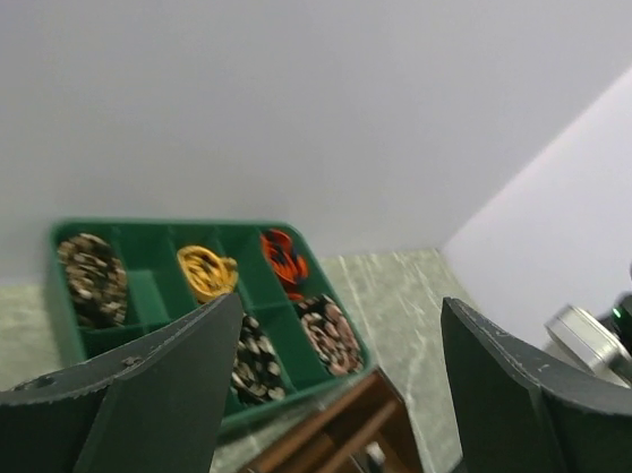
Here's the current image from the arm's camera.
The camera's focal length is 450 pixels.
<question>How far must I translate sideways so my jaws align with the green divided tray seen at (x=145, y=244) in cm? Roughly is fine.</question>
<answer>left 24 centimeters</answer>
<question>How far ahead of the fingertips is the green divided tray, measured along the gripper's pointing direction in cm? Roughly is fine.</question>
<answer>24 centimeters</answer>
